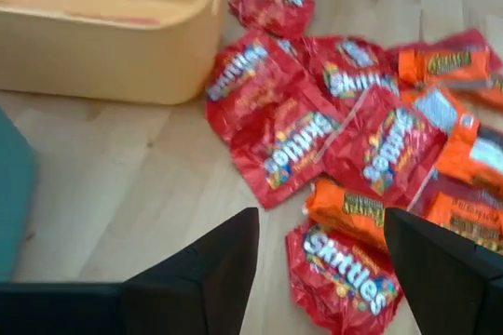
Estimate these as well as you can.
[request] Compared with the left side of the image, does the right side show less or more of the yellow bin located at (x=125, y=50)?
[A] more
[B] less
[reply] [B] less
[request] To retreat from the yellow bin located at (x=125, y=50), should a gripper at the image's centre head left or right in the picture?
[A] left
[B] right
[reply] [B] right
